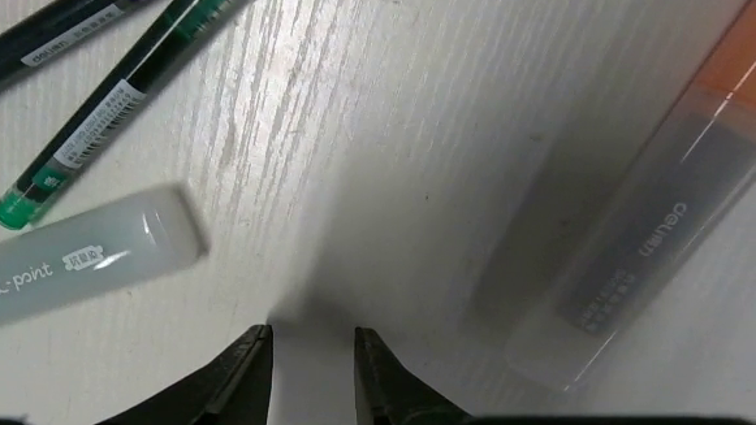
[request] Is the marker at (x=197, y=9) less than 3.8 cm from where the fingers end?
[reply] No.
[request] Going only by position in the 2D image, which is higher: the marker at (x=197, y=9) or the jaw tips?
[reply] The marker at (x=197, y=9).
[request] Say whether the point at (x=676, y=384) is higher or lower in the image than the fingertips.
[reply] Lower.
